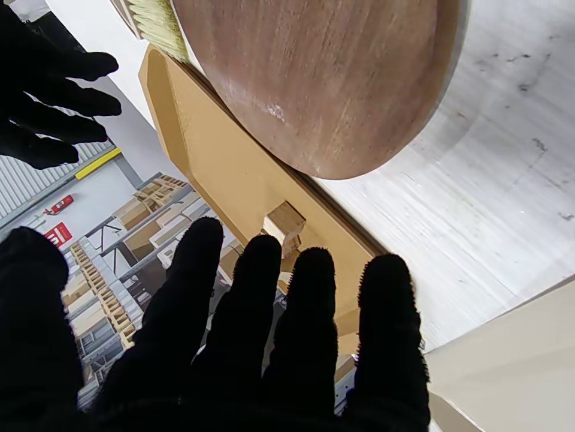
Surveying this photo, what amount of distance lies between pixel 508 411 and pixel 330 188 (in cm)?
22.8

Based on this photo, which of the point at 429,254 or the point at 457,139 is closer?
the point at 457,139

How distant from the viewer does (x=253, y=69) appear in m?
0.234

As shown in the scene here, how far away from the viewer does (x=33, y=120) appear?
201mm

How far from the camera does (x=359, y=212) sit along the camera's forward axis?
277 millimetres

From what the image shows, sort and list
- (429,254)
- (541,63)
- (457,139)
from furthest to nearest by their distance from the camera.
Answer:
(429,254)
(457,139)
(541,63)

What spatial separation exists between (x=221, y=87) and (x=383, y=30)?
166 mm

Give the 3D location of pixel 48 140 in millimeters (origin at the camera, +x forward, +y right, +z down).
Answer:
(188, -149, -48)

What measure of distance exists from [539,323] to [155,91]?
1.323 feet

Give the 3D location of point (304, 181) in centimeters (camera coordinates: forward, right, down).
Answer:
(30.4, 1.4, -3.1)

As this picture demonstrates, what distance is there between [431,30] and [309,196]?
0.582ft

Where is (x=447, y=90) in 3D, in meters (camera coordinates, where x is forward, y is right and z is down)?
(0.166, 0.075, -0.059)

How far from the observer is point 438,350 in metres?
0.311

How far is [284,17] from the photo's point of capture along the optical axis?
7.23 inches

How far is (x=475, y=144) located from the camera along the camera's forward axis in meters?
0.173

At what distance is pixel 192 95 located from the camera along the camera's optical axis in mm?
355

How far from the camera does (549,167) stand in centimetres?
15.3

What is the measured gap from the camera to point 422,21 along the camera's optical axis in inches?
5.31

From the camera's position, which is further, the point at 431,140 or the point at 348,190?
the point at 348,190

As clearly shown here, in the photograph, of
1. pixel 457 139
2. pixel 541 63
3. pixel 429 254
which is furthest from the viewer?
pixel 429 254

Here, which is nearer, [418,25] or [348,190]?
[418,25]

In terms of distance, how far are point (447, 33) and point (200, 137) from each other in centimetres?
31.9

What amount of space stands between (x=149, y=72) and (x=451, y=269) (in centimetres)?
35.1
